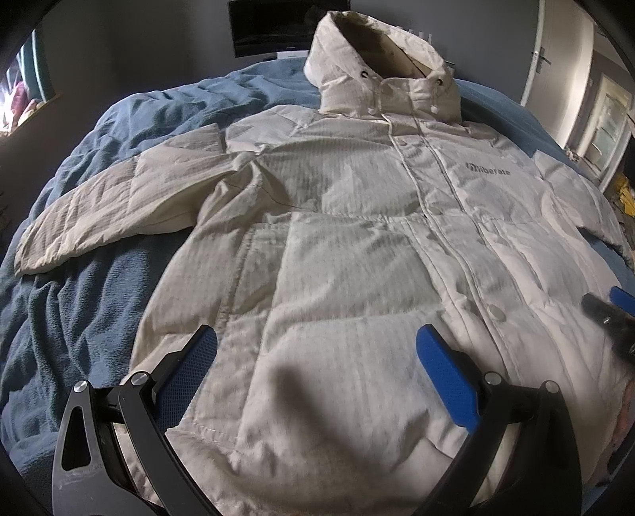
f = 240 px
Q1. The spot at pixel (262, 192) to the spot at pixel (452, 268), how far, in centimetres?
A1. That's roughly 18.7 cm.

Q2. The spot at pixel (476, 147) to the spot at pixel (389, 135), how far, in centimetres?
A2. That's roughly 15.2 cm.

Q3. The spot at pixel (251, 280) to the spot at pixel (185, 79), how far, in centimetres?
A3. That's roughly 190.6 cm.

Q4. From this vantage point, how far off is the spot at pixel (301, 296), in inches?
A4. Depth: 6.2 in.

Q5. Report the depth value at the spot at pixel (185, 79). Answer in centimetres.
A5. 118.8 cm, roughly.

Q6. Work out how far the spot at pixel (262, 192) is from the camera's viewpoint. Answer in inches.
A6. Around 9.1 in.

